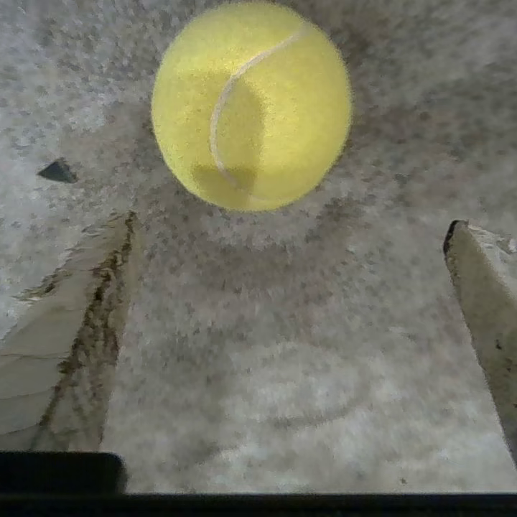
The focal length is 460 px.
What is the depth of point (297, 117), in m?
0.135
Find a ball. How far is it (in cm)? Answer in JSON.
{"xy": [251, 107], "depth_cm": 13.2}
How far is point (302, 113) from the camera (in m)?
0.135
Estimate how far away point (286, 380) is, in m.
0.262
